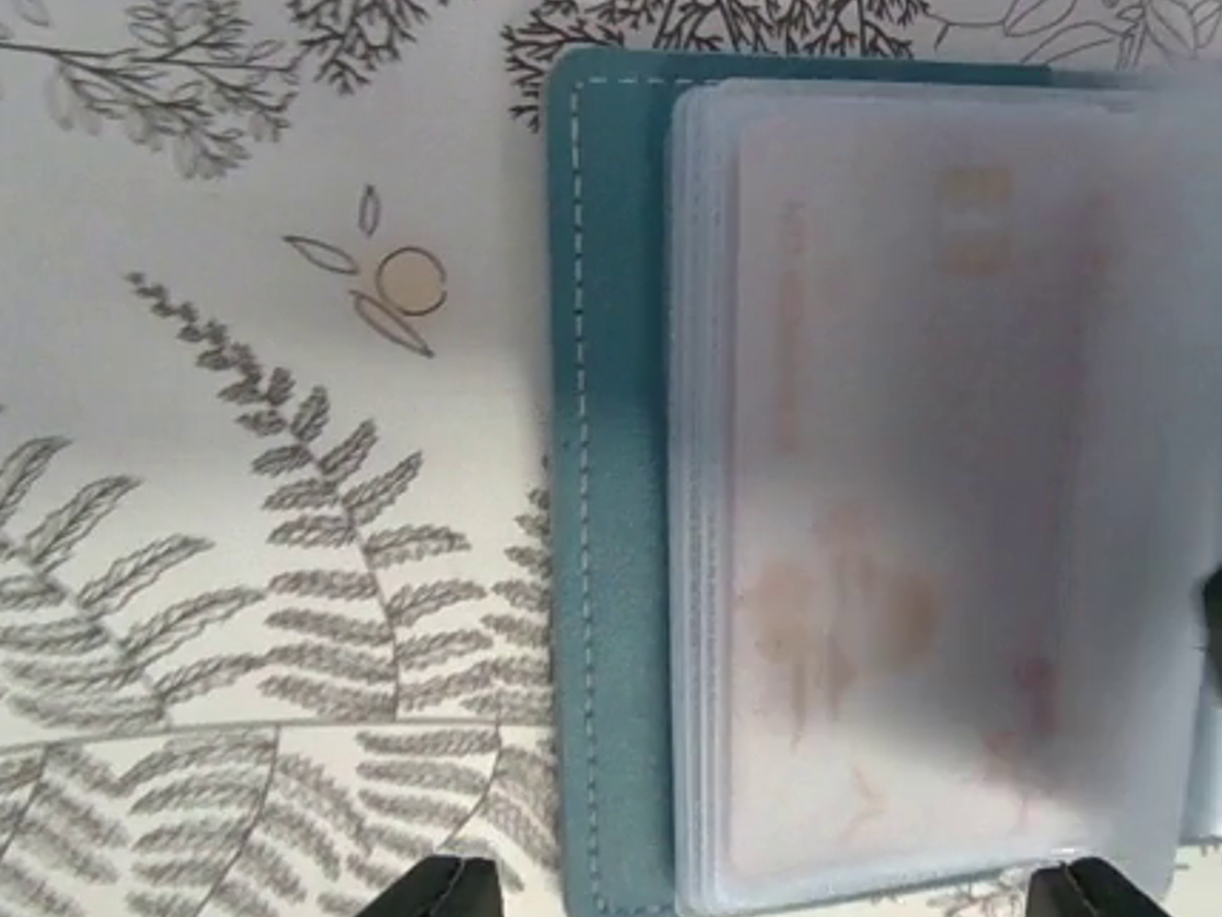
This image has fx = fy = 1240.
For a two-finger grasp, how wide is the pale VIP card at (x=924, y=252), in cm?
Roughly 4.1 centimeters.
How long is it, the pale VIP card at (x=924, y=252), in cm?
close to 9.1 centimeters
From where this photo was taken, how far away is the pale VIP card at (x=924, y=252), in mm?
That's 138 millimeters.
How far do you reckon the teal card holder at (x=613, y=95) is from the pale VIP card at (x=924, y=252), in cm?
I'd say 3.8 centimeters.
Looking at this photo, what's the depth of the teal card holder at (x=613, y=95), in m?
About 0.130 meters.
